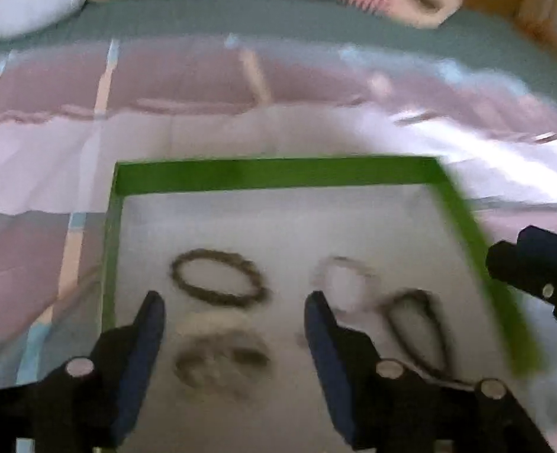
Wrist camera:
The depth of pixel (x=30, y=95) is 382 mm.
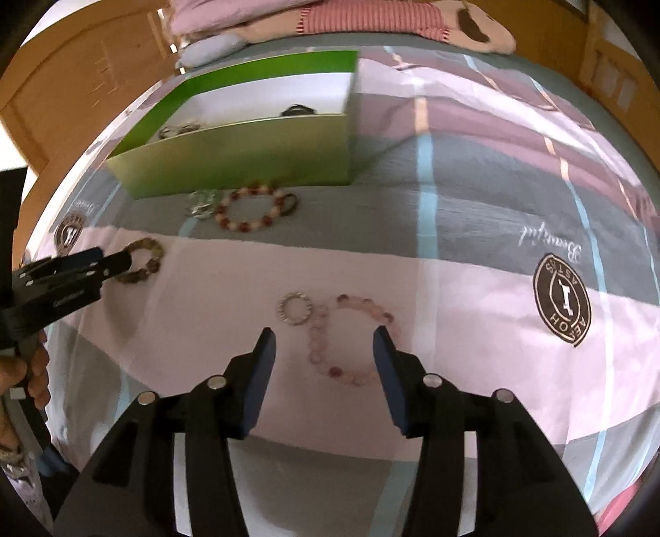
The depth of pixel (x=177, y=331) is 163 mm.
